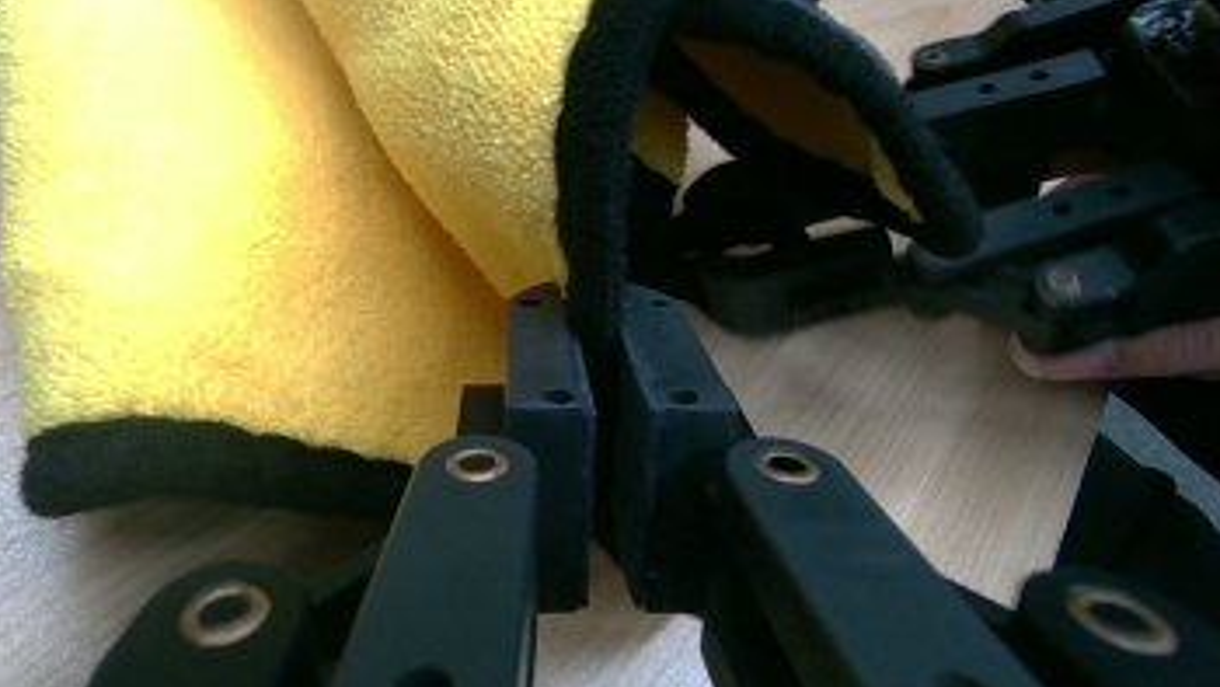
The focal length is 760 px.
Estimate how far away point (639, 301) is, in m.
0.103
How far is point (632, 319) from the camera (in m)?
0.097
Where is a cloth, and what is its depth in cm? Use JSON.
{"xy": [217, 245], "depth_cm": 10.2}
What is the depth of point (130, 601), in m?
0.111
